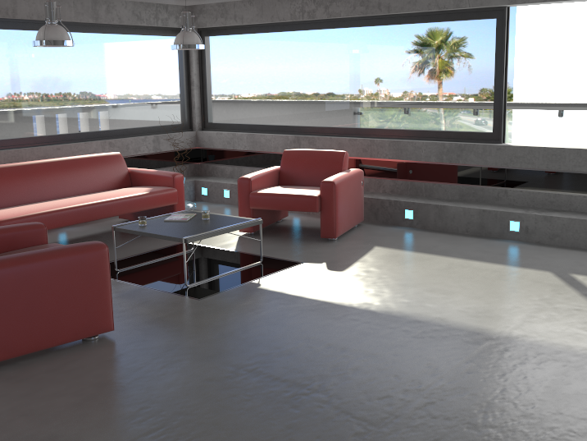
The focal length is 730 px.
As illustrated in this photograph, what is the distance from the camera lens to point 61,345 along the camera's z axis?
4.95 m

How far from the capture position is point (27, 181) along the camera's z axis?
25.6 ft

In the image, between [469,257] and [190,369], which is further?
[469,257]

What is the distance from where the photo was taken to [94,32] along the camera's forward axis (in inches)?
369

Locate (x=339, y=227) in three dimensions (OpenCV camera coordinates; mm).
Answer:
(500, 70, 7832)

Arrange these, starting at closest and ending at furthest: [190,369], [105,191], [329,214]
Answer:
[190,369]
[329,214]
[105,191]

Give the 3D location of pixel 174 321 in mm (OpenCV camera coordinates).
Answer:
(-879, 743, 5378)

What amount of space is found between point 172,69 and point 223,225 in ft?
15.2

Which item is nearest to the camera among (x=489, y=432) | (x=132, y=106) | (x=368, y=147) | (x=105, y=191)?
(x=489, y=432)

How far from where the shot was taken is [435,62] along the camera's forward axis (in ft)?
28.1

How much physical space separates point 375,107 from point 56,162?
3901mm

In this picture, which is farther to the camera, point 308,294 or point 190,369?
point 308,294

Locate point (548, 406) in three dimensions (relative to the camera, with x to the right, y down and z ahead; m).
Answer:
(1.37, 1.00, 3.89)

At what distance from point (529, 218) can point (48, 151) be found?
5.69 meters

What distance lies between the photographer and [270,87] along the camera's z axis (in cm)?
1012

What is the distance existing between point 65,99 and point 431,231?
484 centimetres

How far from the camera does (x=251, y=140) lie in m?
10.3

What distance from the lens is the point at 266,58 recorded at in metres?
10.1

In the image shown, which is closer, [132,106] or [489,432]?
[489,432]

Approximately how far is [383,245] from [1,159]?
4.51m

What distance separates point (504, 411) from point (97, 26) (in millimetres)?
7522

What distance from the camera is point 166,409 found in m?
3.96

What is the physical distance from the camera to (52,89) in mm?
9043
